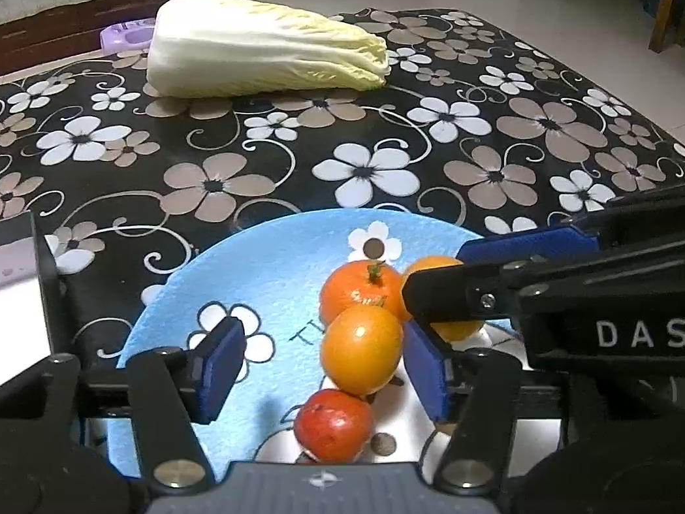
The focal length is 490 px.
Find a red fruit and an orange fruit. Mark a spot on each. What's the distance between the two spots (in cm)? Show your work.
Red fruit: pixel (334, 422), depth: about 16.5 cm
Orange fruit: pixel (360, 351), depth: about 17.1 cm
Difference across the image: about 2.7 cm
Depth difference = 17.1 - 16.5 = 0.6 cm
Total distance = sqrt(difference across the image^2 + depth difference^2) = sqrt(2.7^2 + 0.6^2) = 2.8 cm
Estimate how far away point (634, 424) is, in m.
0.061
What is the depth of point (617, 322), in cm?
8.3
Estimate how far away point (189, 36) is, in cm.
33.7
